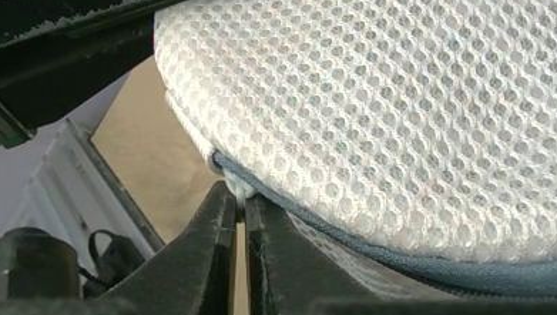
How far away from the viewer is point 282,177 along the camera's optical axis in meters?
0.122

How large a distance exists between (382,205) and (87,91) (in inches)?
3.71

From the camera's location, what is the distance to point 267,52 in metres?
0.140

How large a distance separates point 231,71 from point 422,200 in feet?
0.167

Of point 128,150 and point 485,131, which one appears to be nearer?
point 485,131

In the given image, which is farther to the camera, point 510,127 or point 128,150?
point 128,150

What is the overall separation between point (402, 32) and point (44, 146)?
58.7 cm

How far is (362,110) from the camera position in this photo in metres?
0.128

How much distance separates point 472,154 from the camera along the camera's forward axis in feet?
0.397

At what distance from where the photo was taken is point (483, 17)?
0.448ft

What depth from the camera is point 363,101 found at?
0.426ft

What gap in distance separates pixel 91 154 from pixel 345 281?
0.549m

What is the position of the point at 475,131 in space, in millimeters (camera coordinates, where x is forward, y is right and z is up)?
(123, 38, 5)

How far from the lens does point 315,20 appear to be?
5.68 inches

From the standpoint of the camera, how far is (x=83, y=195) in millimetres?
578

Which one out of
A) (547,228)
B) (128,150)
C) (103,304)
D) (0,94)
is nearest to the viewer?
(103,304)

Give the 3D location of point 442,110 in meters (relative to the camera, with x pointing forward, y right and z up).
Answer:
(0.126, 0.033, 0.010)

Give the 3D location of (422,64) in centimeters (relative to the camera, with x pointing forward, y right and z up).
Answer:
(13.2, 3.0, 2.0)

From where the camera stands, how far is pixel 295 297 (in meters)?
0.080

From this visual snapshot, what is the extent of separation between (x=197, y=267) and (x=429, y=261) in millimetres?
45

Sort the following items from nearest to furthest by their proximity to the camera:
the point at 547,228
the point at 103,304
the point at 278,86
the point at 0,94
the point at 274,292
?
the point at 103,304 → the point at 274,292 → the point at 547,228 → the point at 278,86 → the point at 0,94

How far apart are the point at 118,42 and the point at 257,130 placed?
53 mm

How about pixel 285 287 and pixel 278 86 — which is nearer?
pixel 285 287
